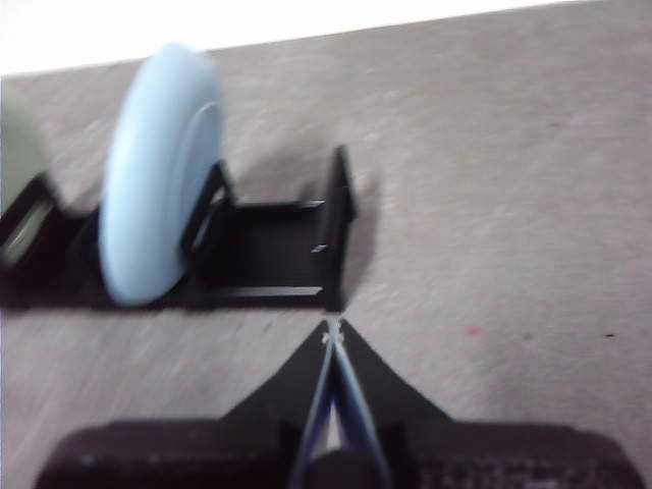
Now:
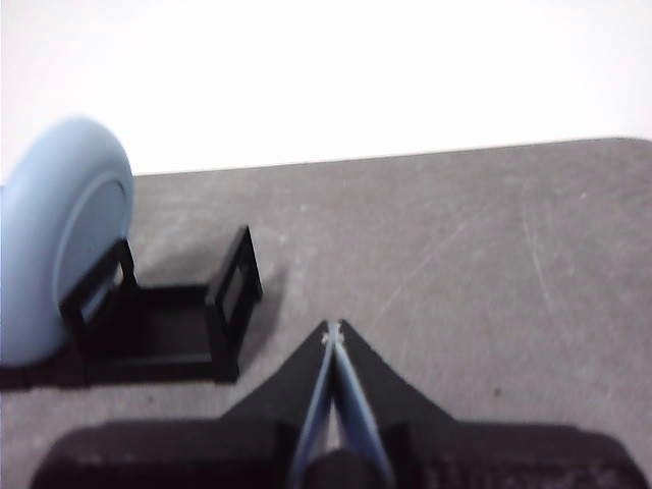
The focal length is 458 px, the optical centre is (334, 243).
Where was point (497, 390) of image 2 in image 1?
[609, 333]
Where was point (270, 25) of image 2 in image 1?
out of view
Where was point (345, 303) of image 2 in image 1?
[445, 223]
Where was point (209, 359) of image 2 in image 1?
[314, 292]
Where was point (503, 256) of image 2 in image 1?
[627, 162]
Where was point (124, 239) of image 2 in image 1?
[220, 162]
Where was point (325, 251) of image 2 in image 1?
[419, 154]
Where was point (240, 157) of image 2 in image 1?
[315, 23]
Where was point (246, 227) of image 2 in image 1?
[341, 149]
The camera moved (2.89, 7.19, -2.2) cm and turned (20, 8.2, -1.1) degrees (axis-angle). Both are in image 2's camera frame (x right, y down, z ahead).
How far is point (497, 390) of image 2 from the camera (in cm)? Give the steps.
In image 1: (609, 333)
Lens distortion: small
Without the rotation = (609, 333) rotated by (-20, -8.2, 1.1) degrees = (553, 510)
Parallax in y = 510 − 390 = 120 px
Pixels from centre = 510 − 243 = 267 px
Depth = (focal length × move down − pixels from centre × move ahead) ÷ parallax = (458 × 7.19 − 267 × (-2.2)) ÷ 120 = (3293.02 − (-587.4)) ÷ 120 = 3880.42 ÷ 120 = 32.3 cm
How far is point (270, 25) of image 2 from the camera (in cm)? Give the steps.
In image 1: out of view, so can't triangulate
Depth ≈ 71.1 cm
